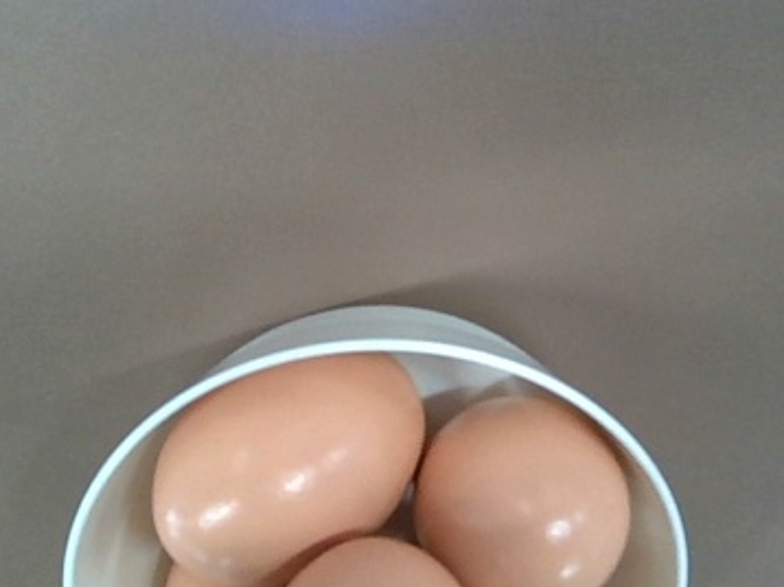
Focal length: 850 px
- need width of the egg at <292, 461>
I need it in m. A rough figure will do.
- Around 0.03 m across.
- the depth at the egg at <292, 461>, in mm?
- The egg at <292, 461> sits about 149 mm away.
